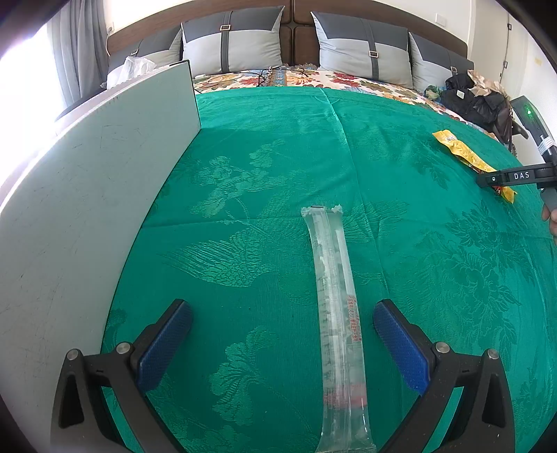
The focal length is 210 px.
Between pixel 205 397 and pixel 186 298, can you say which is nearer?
pixel 205 397

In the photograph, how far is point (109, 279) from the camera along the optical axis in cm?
10.8

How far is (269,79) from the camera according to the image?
0.66 m

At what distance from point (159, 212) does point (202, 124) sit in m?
0.17

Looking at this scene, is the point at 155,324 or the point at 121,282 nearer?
the point at 155,324

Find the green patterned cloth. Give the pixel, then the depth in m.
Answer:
(265, 167), 0.185 m

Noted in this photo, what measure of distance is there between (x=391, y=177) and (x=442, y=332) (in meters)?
0.14

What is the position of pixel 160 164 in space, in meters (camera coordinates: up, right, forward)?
(0.069, -0.111, 0.165)

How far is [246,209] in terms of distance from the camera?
155mm

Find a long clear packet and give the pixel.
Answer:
[336,321]

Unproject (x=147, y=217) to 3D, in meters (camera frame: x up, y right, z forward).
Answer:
(0.018, -0.111, 0.152)

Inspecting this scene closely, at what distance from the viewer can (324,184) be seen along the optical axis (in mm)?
171

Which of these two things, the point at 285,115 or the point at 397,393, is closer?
the point at 397,393

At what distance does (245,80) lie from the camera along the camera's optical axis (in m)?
0.68

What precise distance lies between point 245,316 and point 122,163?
133 mm

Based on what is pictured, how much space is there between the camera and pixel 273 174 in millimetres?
179

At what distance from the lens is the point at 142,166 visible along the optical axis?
0.14 meters

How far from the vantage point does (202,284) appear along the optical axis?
12.1 cm

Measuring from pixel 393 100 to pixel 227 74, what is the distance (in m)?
0.84
